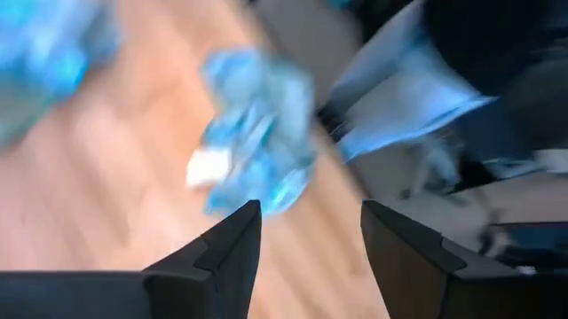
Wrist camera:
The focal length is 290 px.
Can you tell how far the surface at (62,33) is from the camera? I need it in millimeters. It's roughly 303mm from the lens.
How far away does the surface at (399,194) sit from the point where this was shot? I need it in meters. Looks like 1.697m.
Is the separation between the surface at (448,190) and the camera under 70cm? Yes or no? No
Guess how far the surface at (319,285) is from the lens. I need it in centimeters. Looks like 40.9cm.
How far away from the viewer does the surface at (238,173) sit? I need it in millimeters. The surface at (238,173) sits about 394mm away.
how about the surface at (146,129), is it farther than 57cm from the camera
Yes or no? No
